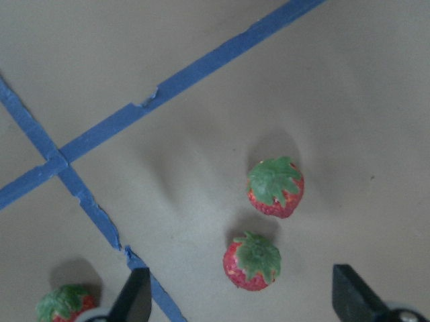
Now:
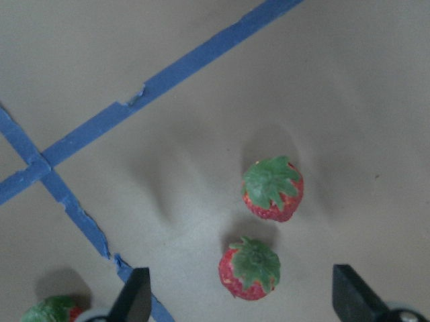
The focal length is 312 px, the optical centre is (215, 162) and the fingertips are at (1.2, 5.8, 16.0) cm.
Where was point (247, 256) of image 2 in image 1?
[250, 249]
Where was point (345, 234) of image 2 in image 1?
[342, 231]
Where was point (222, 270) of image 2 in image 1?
[226, 261]
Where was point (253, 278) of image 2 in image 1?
[256, 269]
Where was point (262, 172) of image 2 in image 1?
[266, 171]
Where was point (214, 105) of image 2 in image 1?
[222, 108]
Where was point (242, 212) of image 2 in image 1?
[246, 208]
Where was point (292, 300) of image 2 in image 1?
[291, 292]
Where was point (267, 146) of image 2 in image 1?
[271, 147]
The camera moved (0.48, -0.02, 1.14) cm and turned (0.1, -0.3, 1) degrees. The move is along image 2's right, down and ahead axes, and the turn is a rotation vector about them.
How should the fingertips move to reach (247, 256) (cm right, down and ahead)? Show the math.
In image 1: (250, 249)
Lens distortion: small
With the camera's turn undone = (250, 249) rotated by (-0.1, 0.3, -1) degrees = (253, 249)
Shift in y = 249 − 256 = -7 px, too small to triangulate
Depth ≈ 16.1 cm
Right of the camera = (x − centre x) × depth / focal length = (247 − 215) × 16.1 / 312 = 1.7 cm
Down from the camera = (y − centre y) × depth / focal length = (256 − 162) × 16.1 / 312 = 4.9 cm
From the fingertips = (right, down, depth) − fingertips = (1.7, 4.9, 16.1) − (1.2, 5.8, 16.0) = (0.5, -0.9, 0.1) cm
Would the fingertips close on that exact spot? yes
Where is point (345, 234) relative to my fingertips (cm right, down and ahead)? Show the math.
In image 1: (342, 231)
Lens distortion: small
With the camera's turn undone = (342, 231) rotated by (-0.1, 0.3, -1) degrees = (345, 229)
Shift in y = 229 − 234 = -5 px, too small to triangulate
Depth ≈ 18.4 cm
Right of the camera = (x − centre x) × depth / focal length = (345 − 215) × 18.4 / 312 = 7.7 cm
Down from the camera = (y − centre y) × depth / focal length = (234 − 162) × 18.4 / 312 = 4.2 cm
From the fingertips = (right, down, depth) − fingertips = (7.7, 4.2, 18.4) − (1.2, 5.8, 16.0) = (6.5, -1.6, 2.4) cm
Would the fingertips close on that exact spot? no
